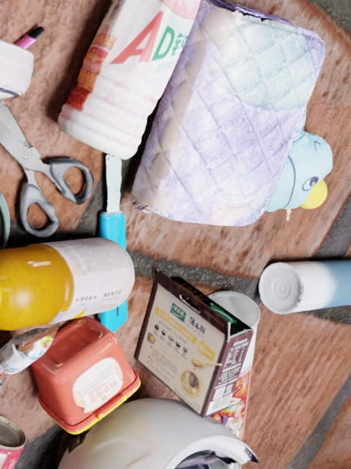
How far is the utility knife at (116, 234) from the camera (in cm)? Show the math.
Opposite edges: (111, 154), (113, 332)
True size parallel to the image plane ≈ 16.9 cm
Apparent size = √((113 - 111)² + (332 - 154)²) = 178 px
Focal length ≈ 750 px
Distance from the camera = focal length · true size / apparent size = 750 · 16.9 / 178 = 71.2 cm
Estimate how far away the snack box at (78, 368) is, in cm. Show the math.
Opposite edges: (39, 404), (119, 343)
True size parallel to the image plane ≈ 9.7 cm
Apparent size = √((119 - 39)² + (404 - 343)²) = 101 px
Distance from the camera = focal length · true size / apparent size = 750 · 9.7 / 101 = 72.0 cm
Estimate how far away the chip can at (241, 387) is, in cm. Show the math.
Opposite edges: (235, 291), (239, 437)
True size parallel to the image plane ≈ 17.9 cm
Apparent size = √((239 - 235)² + (437 - 291)²) = 146 px
Distance from the camera = focal length · true size / apparent size = 750 · 17.9 / 146 = 92.0 cm
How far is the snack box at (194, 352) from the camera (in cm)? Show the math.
Opposite edges: (155, 269), (208, 416)
True size parallel to the image plane ≈ 16.5 cm
Apparent size = √((208 - 155)² + (416 - 269)²) = 156 px
Distance from the camera = focal length · true size / apparent size = 750 · 16.5 / 156 = 79.3 cm
